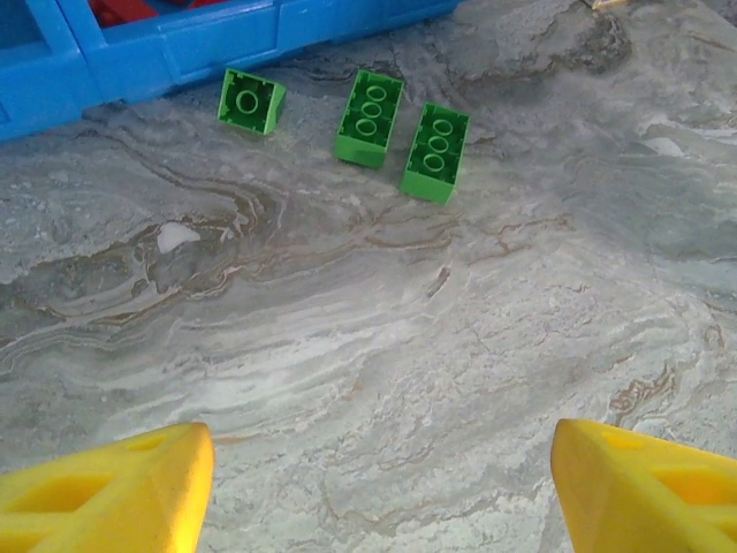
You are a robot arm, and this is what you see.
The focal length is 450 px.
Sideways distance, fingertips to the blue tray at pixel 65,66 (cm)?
Left by 15.7 cm
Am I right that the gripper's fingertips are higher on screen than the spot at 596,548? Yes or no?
Yes
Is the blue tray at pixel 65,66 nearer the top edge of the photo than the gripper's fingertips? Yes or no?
Yes
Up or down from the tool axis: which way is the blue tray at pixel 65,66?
Up
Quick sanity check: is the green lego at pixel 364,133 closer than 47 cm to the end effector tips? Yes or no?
Yes
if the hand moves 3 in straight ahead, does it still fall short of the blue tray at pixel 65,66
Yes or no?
Yes
